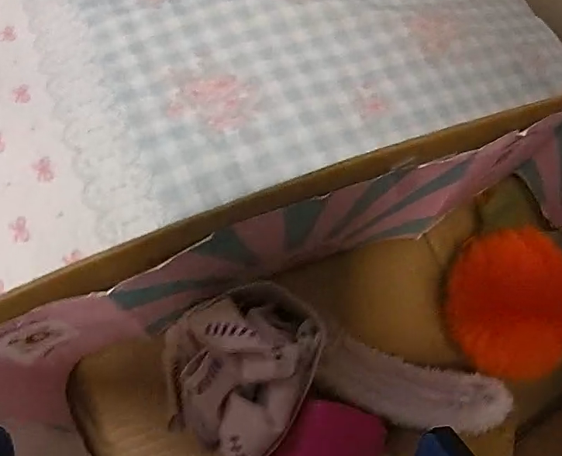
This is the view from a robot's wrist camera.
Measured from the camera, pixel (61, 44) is 304 millimeters away.
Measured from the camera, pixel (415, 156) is 177 millimeters away.
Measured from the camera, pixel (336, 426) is 172 millimeters away.
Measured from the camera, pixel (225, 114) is 296 millimeters away.
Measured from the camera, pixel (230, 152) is 286 millimeters away.
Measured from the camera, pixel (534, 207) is 278 millimeters away.
